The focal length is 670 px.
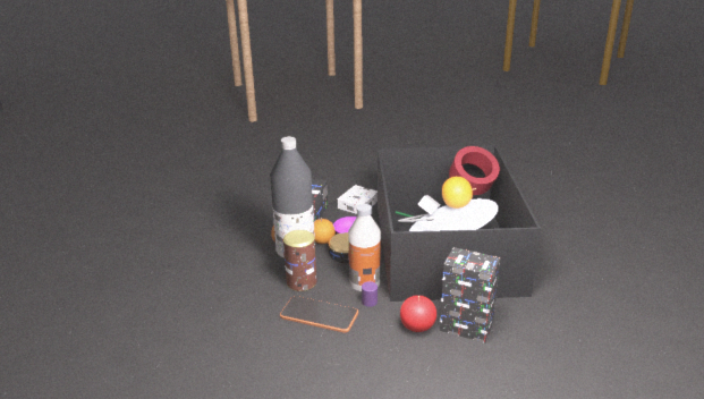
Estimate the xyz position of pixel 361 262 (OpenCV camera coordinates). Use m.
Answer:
(0.019, 0.132, 1.403)

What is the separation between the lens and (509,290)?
1404 mm

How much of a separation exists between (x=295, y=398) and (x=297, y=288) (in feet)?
1.001

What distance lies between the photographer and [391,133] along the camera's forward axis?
2.176 meters

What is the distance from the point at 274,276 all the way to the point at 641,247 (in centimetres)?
85.8

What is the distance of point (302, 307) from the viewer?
138.2 cm

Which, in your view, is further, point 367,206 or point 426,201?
point 426,201

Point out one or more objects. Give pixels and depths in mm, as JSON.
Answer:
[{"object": "plate", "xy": [459, 217], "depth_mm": 1496}, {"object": "box", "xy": [469, 294], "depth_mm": 1252}, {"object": "bottle", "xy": [290, 195], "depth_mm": 1400}]

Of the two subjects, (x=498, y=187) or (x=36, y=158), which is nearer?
(x=498, y=187)

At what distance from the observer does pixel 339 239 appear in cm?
155.6

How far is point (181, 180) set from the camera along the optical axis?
6.251ft

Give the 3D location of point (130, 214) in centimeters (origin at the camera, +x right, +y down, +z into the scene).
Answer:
(-57.8, 4.0, 174.2)

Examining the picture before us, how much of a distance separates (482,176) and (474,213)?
0.259m

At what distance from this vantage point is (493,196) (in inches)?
67.09

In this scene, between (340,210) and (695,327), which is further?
(340,210)

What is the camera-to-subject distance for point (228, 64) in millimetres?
2844

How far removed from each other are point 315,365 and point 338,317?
5.24 inches

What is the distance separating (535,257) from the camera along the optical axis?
1.365 meters
